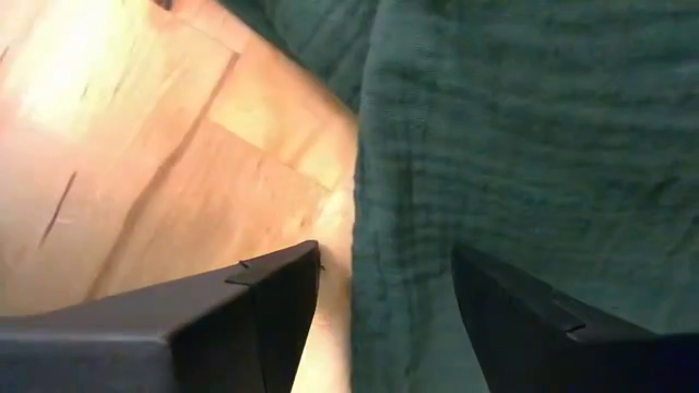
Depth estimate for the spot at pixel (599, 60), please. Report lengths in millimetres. Approximately 102 millimeters.
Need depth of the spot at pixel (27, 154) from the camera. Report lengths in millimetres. Approximately 89 millimeters.
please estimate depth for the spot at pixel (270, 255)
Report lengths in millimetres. Approximately 84 millimeters.
